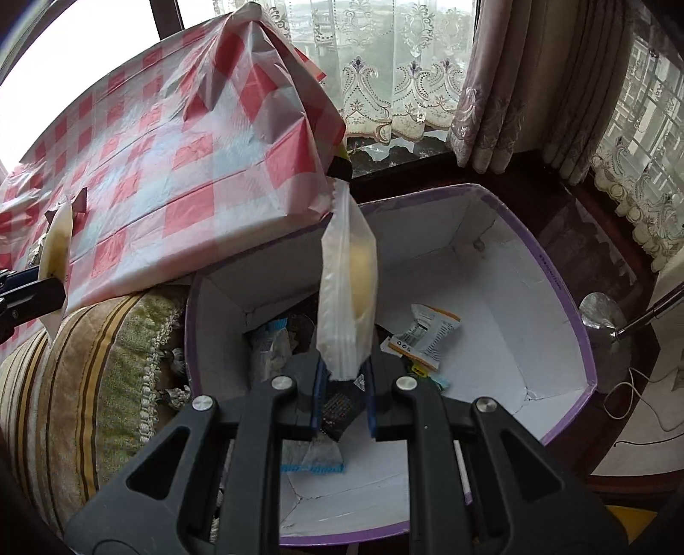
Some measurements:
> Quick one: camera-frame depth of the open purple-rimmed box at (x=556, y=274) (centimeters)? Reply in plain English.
Relative to the camera, the open purple-rimmed box at (x=556, y=274) sits at a depth of 18.7 centimeters.
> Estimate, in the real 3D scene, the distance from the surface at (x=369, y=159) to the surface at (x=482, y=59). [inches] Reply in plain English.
From the surface at (x=369, y=159) to the surface at (x=482, y=59) it is 24.9 inches.
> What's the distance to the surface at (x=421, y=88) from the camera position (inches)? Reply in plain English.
From the lens, the surface at (x=421, y=88) is about 31.9 inches away.
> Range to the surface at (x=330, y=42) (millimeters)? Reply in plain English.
Relative to the camera, the surface at (x=330, y=42) sits at a depth of 560 millimeters.
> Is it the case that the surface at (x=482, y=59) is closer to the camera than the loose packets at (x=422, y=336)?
no
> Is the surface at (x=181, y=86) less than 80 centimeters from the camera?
yes
